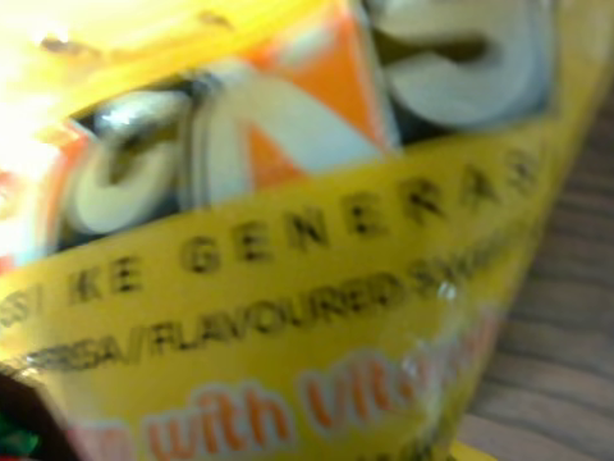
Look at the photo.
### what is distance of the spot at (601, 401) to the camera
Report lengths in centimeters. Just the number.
10.7

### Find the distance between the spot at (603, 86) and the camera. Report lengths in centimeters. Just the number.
8.7

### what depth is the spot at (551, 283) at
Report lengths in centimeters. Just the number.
10.1

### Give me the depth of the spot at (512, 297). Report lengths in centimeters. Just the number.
10.3

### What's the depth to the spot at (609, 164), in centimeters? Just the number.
9.1

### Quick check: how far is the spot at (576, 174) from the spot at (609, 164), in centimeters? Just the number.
0.7

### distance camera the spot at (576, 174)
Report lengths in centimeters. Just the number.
9.3

